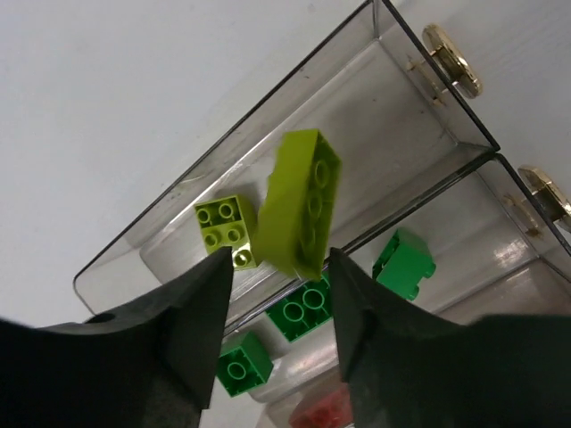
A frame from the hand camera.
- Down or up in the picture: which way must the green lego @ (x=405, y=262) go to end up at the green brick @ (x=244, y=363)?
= down
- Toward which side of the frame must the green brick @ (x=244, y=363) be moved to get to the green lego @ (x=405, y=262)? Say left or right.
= right
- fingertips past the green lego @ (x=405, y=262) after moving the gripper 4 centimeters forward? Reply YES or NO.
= YES.
